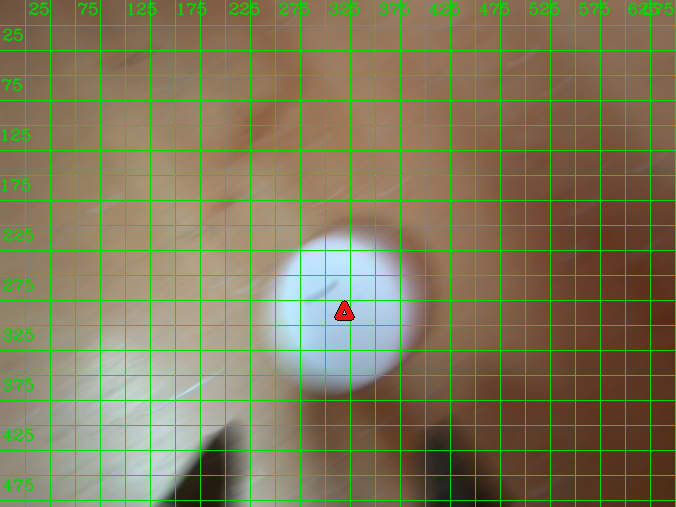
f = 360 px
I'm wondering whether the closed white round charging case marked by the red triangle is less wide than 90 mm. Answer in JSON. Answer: {"answer": true}
